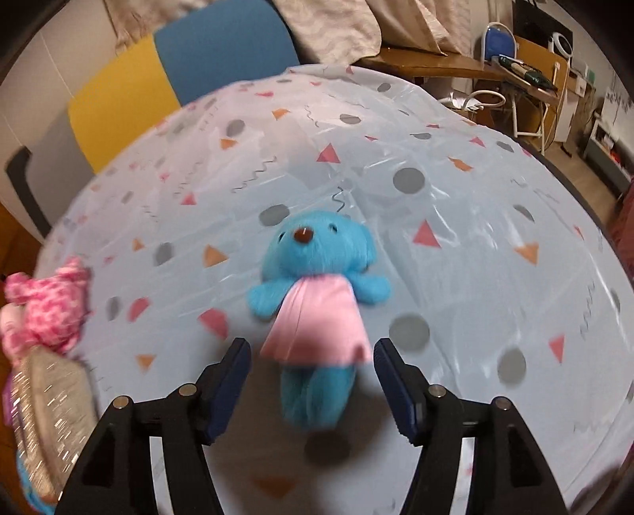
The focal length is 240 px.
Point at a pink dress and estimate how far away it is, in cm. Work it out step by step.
Position in the image: (317, 328)
Edge pixels: (316, 276), (316, 365)
Apparent size = 365 - 276 = 89 px
Actual size ≈ 5.2 cm
Depth = focal length * actual size / apparent size = 240 * 5.2 / 89 = 14.0 cm
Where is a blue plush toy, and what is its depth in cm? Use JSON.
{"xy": [317, 258], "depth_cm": 14.0}
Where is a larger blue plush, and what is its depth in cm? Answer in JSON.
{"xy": [316, 394], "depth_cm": 12.6}
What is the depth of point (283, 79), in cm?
36.9
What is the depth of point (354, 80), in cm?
38.6
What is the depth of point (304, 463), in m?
0.13
